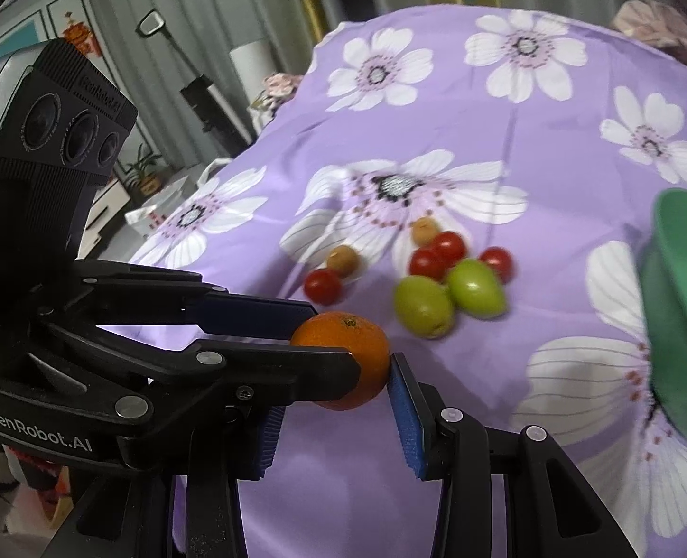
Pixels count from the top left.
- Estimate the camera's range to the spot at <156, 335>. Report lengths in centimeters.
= 24.2
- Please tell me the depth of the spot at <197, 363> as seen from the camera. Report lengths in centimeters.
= 6.2
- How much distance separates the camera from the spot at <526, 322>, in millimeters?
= 169
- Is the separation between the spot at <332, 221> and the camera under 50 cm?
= yes
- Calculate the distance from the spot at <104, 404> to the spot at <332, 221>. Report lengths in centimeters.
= 25.1
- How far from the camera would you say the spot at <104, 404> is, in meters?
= 0.037
